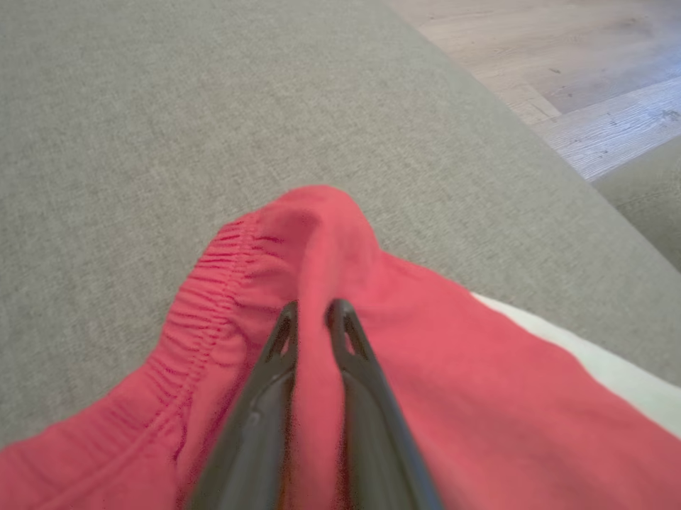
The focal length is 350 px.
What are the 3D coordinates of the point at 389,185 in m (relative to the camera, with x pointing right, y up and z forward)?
(0.023, 0.032, 0.170)

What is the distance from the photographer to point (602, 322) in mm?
158

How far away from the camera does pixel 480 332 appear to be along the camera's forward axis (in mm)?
130

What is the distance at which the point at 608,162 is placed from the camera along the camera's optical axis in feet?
2.90

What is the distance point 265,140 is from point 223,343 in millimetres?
106

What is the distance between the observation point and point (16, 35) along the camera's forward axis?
18.5cm

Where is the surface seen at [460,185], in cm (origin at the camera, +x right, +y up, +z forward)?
(6.0, 3.5, 18.4)

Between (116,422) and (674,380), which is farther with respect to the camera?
(674,380)

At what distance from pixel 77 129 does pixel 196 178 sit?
0.06 meters

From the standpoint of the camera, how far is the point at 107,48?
188 millimetres

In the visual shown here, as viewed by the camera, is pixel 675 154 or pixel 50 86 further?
pixel 675 154

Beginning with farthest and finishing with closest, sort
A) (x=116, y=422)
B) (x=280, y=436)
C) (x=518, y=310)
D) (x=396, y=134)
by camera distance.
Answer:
1. (x=396, y=134)
2. (x=518, y=310)
3. (x=116, y=422)
4. (x=280, y=436)

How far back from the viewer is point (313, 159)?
0.556 feet

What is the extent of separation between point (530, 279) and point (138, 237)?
165 mm

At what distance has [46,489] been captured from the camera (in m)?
0.07

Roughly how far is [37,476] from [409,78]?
0.26 m

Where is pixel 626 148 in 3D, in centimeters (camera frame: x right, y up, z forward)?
(71.7, 26.8, 93.4)

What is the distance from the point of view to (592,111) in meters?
0.99

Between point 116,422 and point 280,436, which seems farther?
point 116,422

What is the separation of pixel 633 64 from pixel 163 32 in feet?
4.99

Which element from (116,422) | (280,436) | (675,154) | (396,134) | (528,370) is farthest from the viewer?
(675,154)

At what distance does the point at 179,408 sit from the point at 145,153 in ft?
0.38

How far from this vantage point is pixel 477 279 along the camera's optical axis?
151 millimetres
